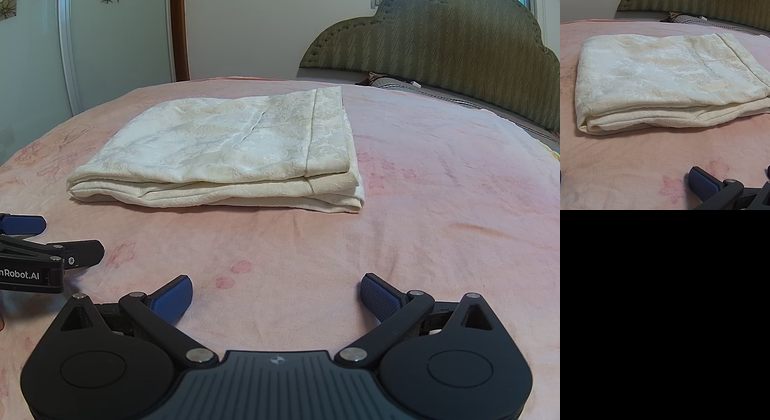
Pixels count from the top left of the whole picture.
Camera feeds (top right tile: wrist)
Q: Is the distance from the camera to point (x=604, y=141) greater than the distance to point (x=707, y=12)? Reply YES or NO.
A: NO
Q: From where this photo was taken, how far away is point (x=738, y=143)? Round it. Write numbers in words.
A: nineteen centimetres
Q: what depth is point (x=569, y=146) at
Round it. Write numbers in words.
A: fifteen centimetres
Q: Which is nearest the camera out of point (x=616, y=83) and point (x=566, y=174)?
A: point (x=566, y=174)
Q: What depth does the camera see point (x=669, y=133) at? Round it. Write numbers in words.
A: eighteen centimetres
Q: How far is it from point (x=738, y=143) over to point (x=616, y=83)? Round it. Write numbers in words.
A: fourteen centimetres
